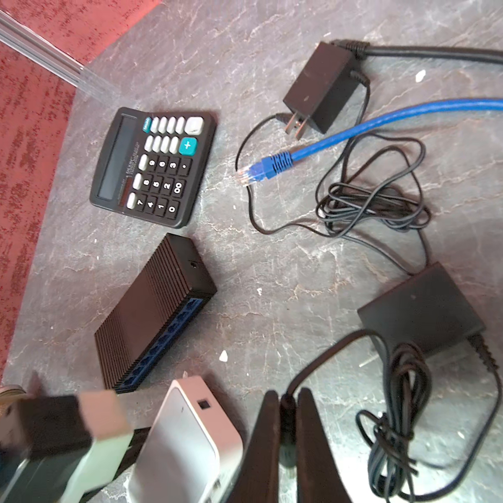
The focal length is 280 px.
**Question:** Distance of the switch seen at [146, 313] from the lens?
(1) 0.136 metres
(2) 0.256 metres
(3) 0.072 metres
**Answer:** 2

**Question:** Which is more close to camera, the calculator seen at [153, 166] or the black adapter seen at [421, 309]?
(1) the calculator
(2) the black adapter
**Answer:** 2

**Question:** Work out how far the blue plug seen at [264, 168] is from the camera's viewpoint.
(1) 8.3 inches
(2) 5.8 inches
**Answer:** 1

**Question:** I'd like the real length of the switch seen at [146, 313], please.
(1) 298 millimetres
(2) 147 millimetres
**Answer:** 2

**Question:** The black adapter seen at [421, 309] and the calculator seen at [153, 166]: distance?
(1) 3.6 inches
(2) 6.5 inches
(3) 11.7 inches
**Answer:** 3

